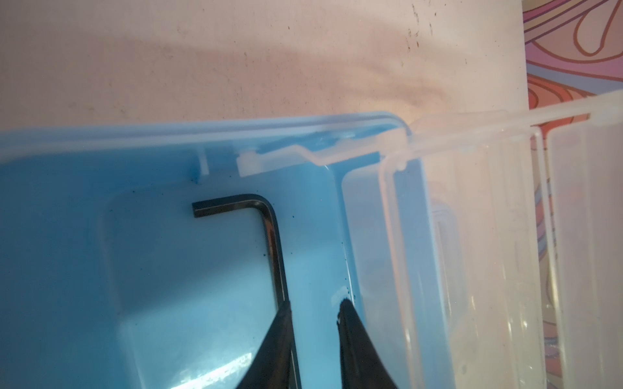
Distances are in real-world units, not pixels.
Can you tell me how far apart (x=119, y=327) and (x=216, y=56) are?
0.474 feet

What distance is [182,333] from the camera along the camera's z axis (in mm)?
117

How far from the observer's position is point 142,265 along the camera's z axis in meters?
0.109

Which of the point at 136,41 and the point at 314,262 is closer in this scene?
the point at 136,41

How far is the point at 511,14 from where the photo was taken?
35.7 centimetres

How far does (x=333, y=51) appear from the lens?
17.5 cm

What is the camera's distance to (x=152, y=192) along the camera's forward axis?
11.2 cm

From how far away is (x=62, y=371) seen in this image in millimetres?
95

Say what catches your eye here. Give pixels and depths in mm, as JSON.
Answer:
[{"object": "black hex key", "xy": [270, 229], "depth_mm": 142}]

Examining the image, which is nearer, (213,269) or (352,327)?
(352,327)

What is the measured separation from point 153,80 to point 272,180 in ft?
0.265

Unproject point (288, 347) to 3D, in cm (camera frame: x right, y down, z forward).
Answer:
(-0.9, 5.2, 7.8)

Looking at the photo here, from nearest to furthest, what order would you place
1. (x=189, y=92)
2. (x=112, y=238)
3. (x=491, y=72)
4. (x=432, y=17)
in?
(x=112, y=238)
(x=189, y=92)
(x=432, y=17)
(x=491, y=72)

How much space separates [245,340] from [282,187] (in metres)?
0.091

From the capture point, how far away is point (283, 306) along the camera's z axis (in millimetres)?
88

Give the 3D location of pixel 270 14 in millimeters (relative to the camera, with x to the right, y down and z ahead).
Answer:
(-30, -114, 150)

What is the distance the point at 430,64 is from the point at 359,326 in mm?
266

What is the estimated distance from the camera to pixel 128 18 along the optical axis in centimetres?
11.2
